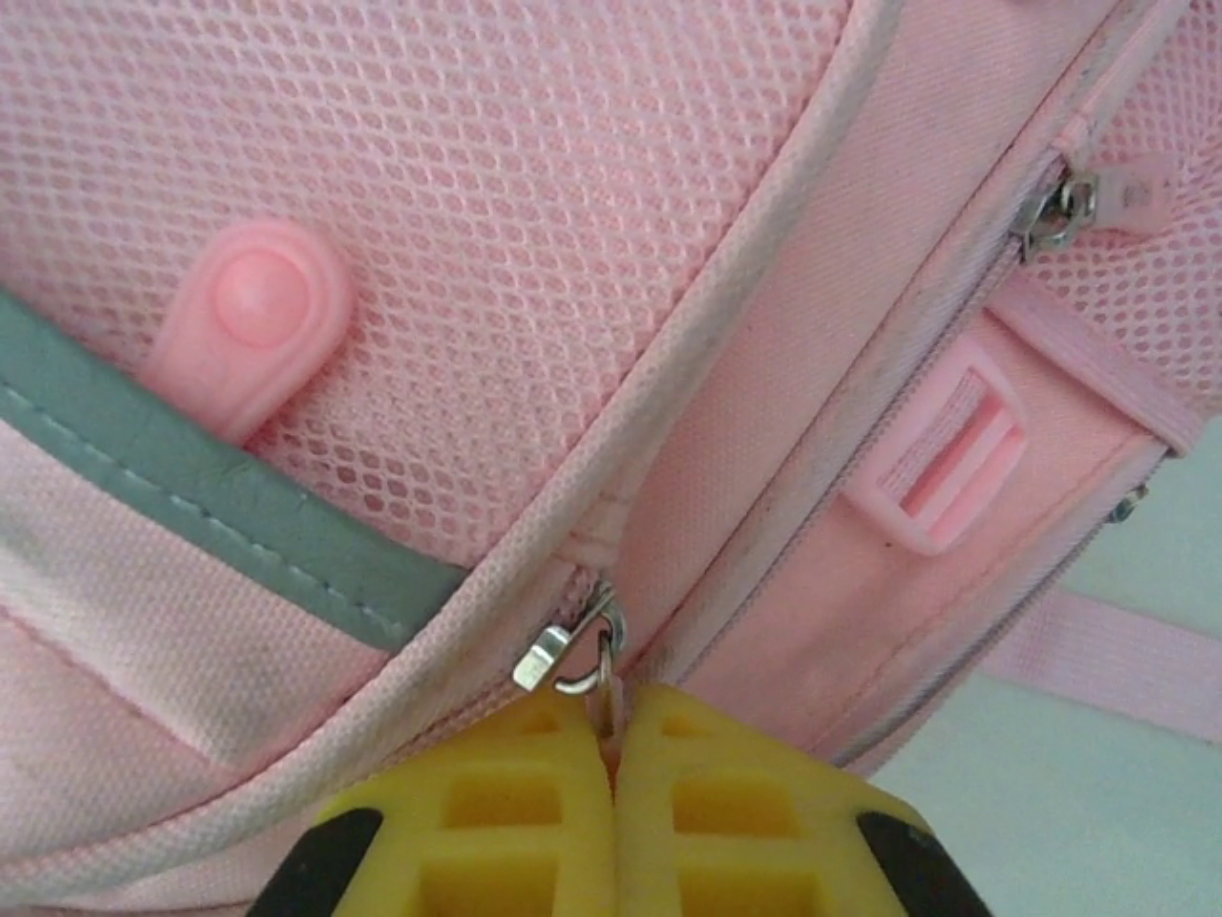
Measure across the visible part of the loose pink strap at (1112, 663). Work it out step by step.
Physical span ≈ 2.5 cm
Edges: (1099, 708), (1128, 612)
Span in the image = √((1128 − 1099)² + (708 − 612)²) = 100 px
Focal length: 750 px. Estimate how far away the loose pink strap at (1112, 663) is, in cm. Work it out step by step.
Depth = focal length × physical span / span in the image = 750 × 2.5 / 100 = 18.8 cm
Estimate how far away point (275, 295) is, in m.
0.064
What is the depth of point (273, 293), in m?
0.064
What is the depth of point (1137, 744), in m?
0.191
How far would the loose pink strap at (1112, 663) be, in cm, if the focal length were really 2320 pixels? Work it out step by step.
Depth = focal length × physical span / span in the image = 2320 × 2.5 / 100 = 58.0 cm
